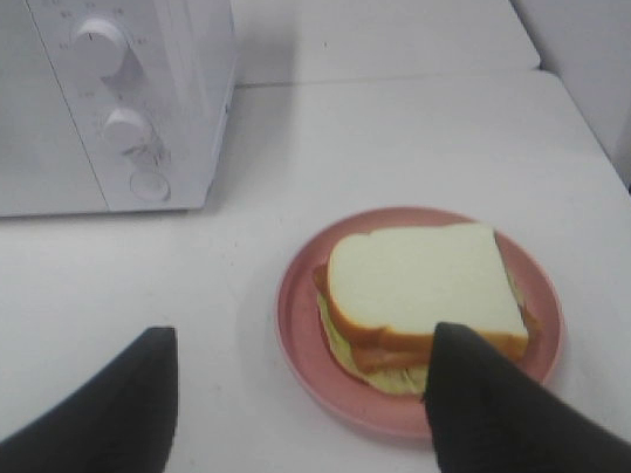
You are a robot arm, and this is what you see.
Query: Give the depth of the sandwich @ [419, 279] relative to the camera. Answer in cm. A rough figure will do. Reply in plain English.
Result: The depth is 43 centimetres.
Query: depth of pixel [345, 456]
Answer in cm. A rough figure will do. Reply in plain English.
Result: 39 centimetres, roughly.
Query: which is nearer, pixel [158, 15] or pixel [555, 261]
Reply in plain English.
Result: Pixel [158, 15] is closer to the camera.
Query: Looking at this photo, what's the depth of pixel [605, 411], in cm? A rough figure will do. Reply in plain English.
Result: 41 centimetres or so.
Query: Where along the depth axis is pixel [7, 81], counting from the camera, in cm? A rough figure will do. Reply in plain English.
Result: It's 46 centimetres away.
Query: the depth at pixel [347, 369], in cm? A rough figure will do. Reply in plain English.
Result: Its depth is about 42 centimetres.
